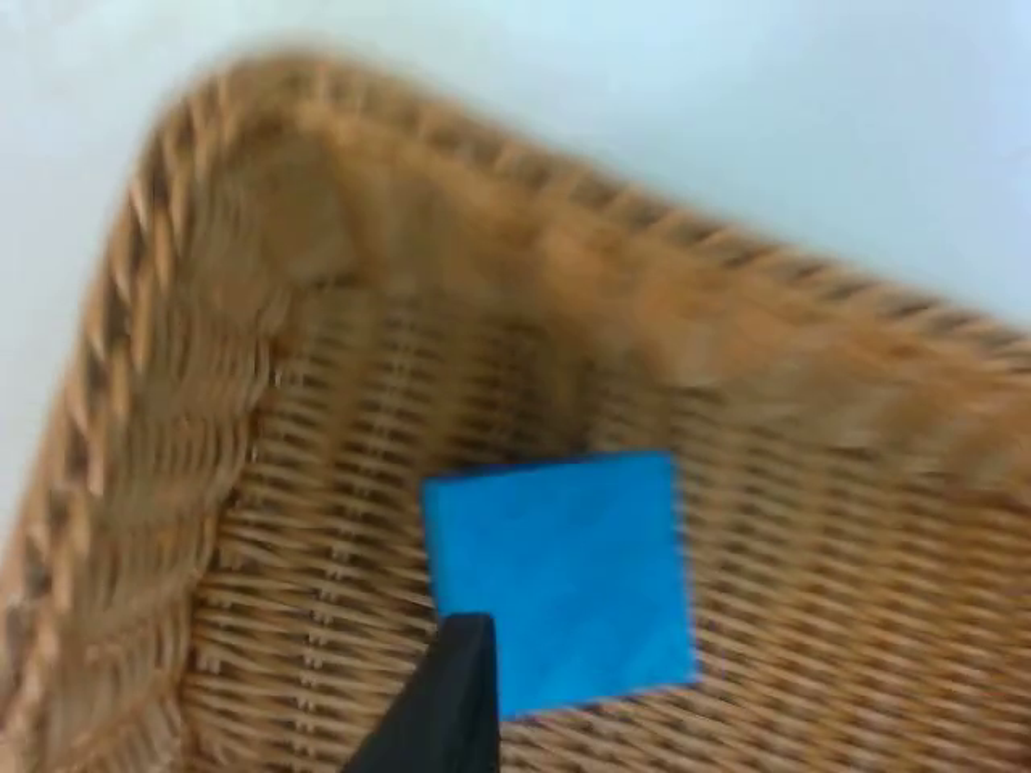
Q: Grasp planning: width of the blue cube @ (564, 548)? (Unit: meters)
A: 0.052 meters.
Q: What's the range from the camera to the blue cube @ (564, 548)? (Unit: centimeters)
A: 20.3 centimeters.
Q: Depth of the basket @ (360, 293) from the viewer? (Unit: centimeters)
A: 24.8 centimeters.
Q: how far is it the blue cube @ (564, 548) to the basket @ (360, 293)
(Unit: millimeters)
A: 88 millimeters.
